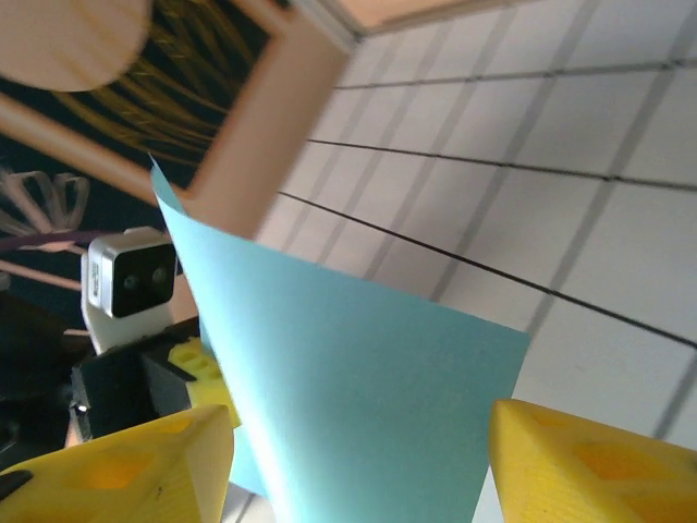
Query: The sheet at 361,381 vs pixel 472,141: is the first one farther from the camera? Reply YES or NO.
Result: NO
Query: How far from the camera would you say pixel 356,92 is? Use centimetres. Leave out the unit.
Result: 67.8
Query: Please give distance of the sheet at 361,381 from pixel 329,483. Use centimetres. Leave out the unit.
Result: 2.8
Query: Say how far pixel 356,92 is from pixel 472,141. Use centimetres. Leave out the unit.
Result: 28.9
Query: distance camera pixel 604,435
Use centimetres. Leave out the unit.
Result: 7.2
